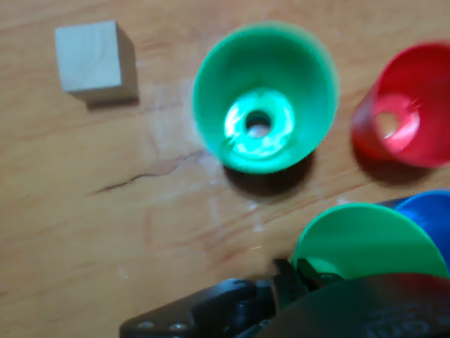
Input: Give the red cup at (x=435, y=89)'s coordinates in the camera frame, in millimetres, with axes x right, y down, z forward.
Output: [160, -60, 316]
